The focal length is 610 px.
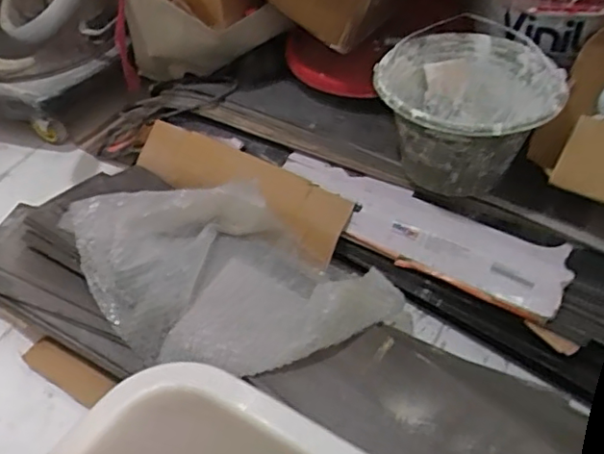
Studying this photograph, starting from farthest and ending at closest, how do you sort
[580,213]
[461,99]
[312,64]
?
[312,64], [461,99], [580,213]

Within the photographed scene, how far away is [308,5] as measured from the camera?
936 mm

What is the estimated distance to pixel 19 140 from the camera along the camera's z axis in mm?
1293

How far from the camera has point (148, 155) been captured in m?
1.098

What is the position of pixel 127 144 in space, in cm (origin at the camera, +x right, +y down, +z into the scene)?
(-33.0, -15.5, 114.8)

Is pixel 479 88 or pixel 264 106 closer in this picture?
pixel 479 88

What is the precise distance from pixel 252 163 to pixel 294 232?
15.3cm

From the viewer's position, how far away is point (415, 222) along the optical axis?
35.65 inches

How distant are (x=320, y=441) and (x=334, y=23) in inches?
27.26

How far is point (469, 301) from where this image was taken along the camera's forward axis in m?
0.871

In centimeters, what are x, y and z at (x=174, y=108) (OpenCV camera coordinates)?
(-23.5, -21.9, 111.9)

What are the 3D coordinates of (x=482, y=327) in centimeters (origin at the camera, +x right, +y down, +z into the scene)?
(26.0, 14.5, 87.7)

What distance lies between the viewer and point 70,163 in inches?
49.89

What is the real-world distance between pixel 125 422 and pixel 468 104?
69.6cm

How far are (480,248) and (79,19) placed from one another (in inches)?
34.22

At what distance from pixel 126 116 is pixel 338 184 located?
47.1cm

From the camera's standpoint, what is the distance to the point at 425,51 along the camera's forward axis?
906mm

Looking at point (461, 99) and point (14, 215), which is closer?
point (461, 99)

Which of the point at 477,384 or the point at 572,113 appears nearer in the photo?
the point at 477,384

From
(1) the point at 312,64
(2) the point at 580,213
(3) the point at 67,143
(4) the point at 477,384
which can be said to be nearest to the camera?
(4) the point at 477,384

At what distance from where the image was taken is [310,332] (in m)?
0.730

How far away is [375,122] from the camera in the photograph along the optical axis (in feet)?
3.319

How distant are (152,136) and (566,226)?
0.706 m
